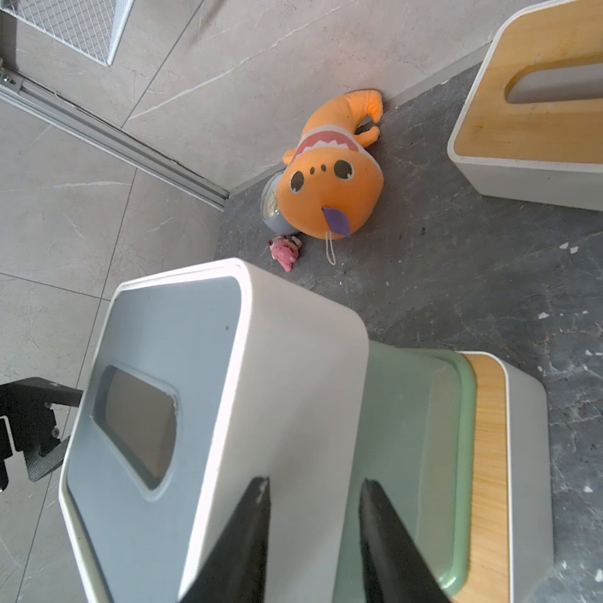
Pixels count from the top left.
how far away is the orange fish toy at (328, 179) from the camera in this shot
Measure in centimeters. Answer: Approximately 36.3 cm
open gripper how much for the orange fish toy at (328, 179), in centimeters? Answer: Approximately 10.9 cm
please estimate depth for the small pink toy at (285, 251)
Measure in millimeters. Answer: Approximately 495 mm
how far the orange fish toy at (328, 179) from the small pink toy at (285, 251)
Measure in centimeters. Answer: Approximately 15.4 cm
